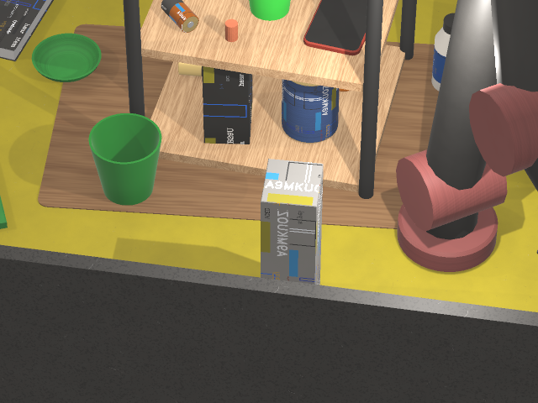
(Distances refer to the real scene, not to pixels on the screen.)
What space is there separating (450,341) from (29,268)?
48.3 cm

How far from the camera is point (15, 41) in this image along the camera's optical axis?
3.061 meters

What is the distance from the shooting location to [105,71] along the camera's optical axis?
119.97 inches

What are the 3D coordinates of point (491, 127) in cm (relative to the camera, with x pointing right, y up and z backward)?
(23.2, 7.8, -235.1)

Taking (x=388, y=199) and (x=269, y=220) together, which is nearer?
(x=269, y=220)

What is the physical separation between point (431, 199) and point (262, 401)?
12.50 inches

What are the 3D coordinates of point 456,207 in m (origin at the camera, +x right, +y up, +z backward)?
(0.227, -0.008, -2.723)

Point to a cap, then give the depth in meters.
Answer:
[231,30], 2.792 meters

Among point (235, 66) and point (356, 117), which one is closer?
point (235, 66)

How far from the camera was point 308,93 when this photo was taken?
2.864 meters

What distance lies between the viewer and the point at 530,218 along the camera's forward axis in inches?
112.59

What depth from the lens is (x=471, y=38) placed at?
2.499 m

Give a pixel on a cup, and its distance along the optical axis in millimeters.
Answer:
[126,156], 2900 millimeters

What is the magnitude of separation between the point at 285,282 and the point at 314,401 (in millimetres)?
187

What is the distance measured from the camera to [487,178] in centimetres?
272.7

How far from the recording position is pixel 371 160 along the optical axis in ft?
9.292

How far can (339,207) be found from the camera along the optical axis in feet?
9.416

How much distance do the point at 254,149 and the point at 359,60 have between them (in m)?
0.220

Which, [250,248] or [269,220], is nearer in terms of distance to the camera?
[269,220]
